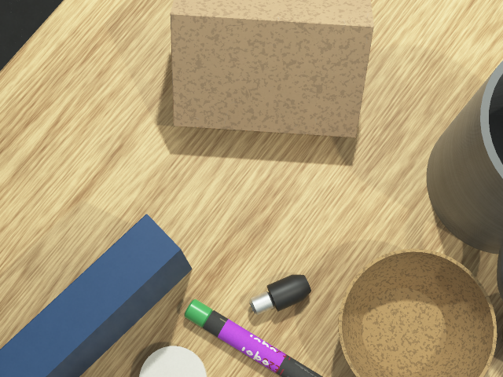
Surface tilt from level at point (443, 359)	54 deg
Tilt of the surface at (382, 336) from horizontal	0 deg
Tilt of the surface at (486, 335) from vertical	12 deg
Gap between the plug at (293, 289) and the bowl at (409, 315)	1.0 inches
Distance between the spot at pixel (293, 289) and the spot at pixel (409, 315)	3.0 inches
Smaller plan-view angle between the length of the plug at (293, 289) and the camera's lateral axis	23 deg
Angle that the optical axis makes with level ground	77 deg
